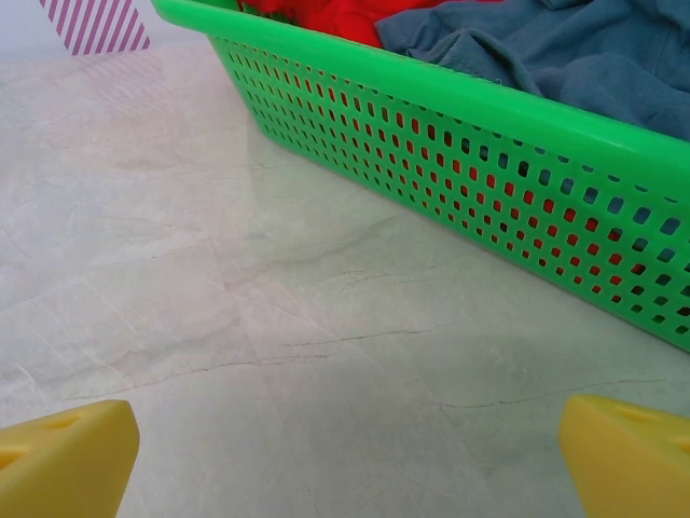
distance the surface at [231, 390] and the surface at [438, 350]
9 cm.
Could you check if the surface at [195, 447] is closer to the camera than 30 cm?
Yes.
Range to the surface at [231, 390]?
17 cm.
